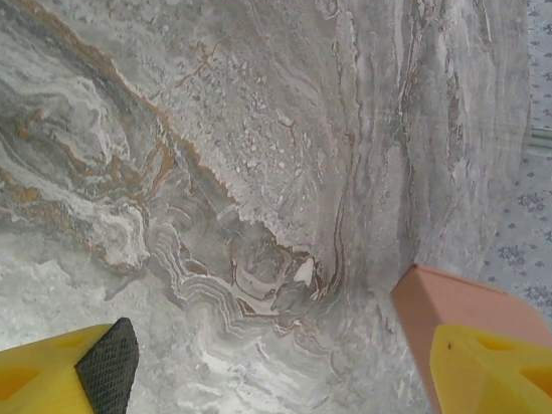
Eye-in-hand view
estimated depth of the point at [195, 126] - 6.3 in
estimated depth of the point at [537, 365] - 2.7 in
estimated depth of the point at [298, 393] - 11.8 in
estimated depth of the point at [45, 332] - 5.4 in
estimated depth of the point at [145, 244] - 6.2 in
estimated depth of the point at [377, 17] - 9.4 in
